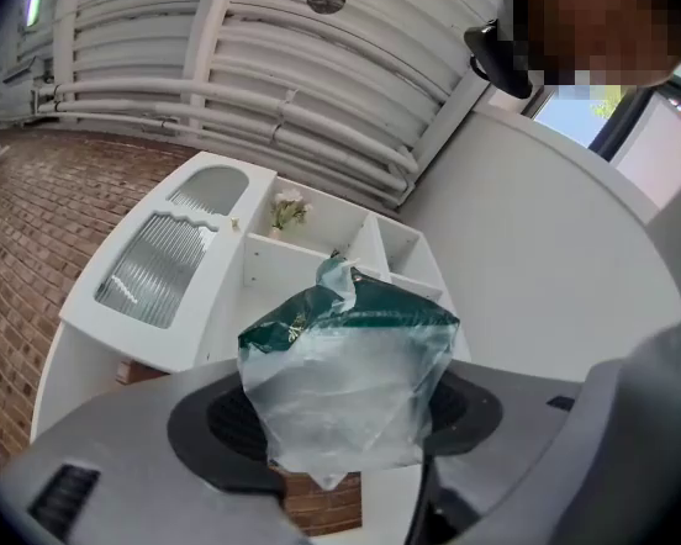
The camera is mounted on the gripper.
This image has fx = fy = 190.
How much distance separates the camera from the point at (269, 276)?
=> About 22.3 in.
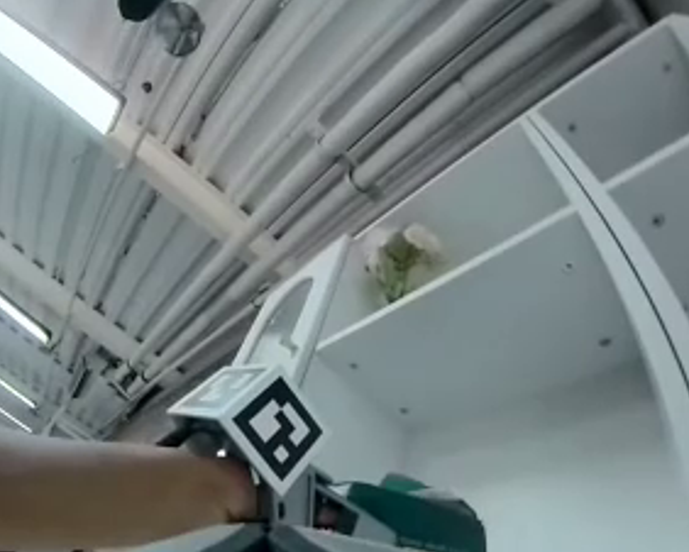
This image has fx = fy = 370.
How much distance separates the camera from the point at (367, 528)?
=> About 9.5 in.
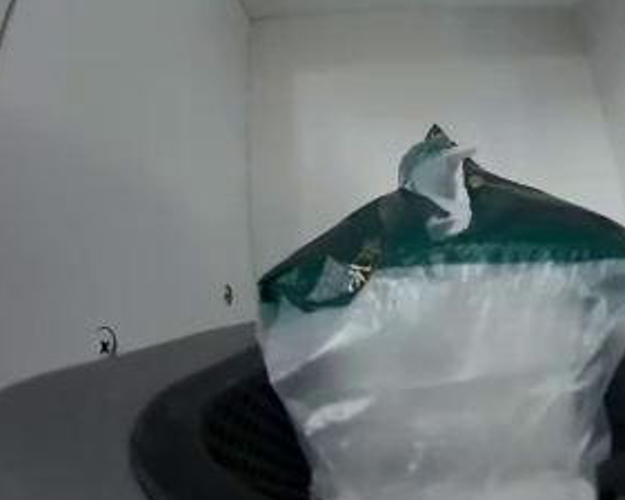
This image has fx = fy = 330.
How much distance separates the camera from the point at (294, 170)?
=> About 12.9 in.
